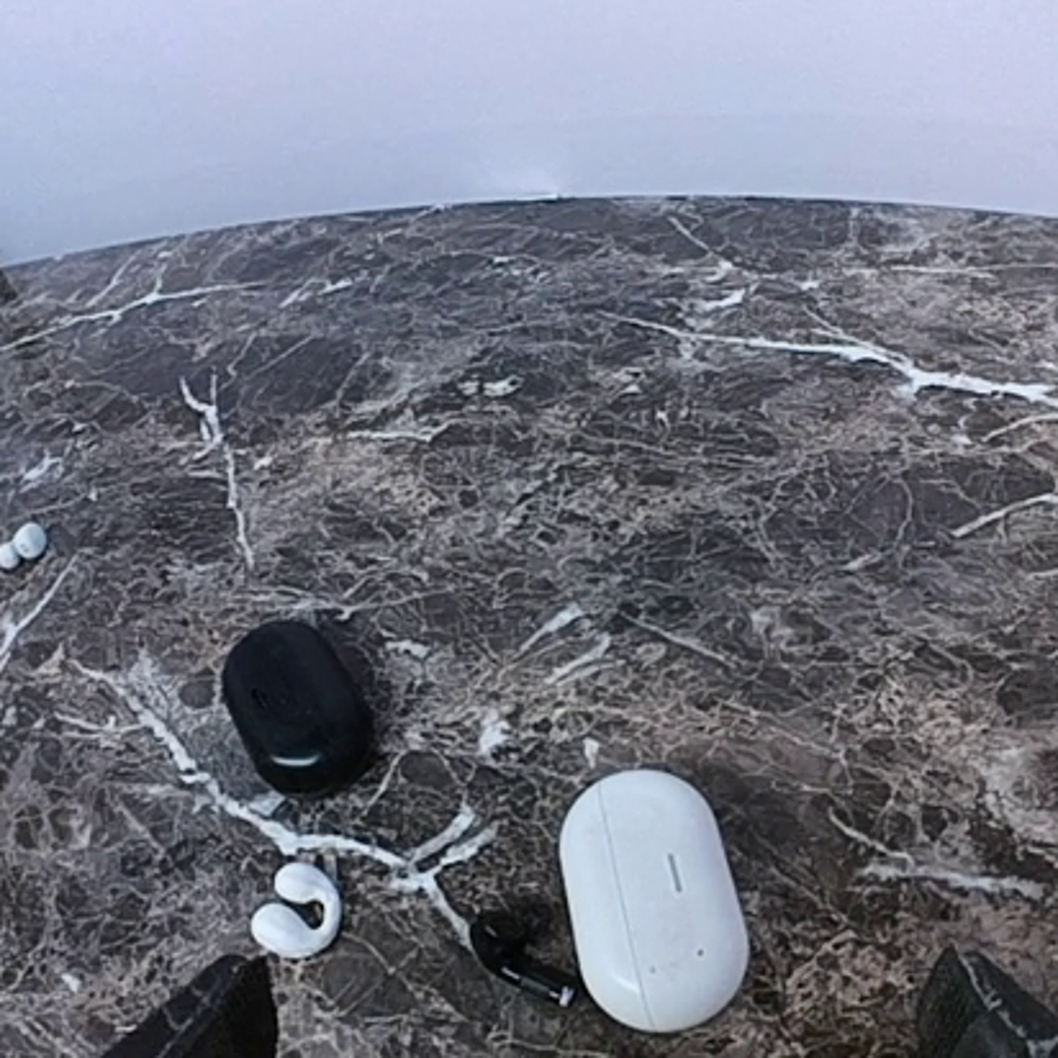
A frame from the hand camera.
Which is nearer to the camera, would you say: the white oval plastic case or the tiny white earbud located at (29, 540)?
white oval plastic case
